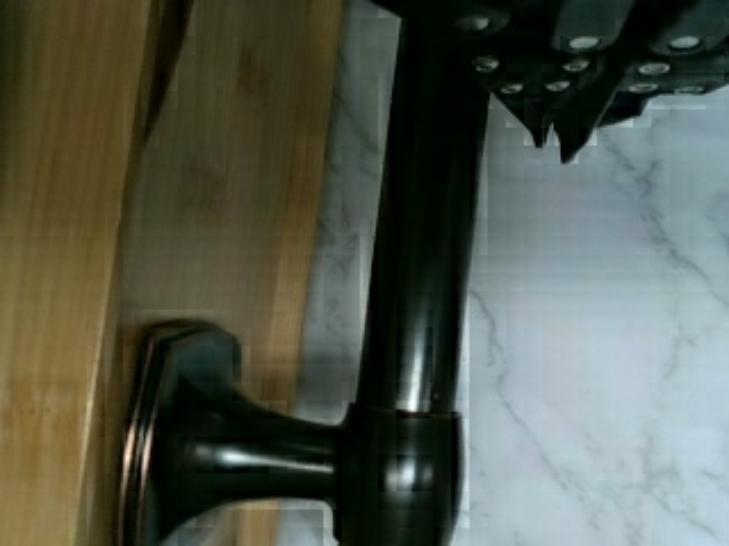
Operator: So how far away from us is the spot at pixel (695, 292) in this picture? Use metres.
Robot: About 0.214 metres
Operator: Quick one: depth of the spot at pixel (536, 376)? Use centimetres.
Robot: About 21.9 centimetres
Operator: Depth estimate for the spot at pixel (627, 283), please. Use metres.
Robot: About 0.218 metres
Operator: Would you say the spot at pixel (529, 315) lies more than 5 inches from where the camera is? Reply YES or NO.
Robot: YES
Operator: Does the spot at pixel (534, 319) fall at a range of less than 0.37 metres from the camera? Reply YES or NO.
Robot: YES
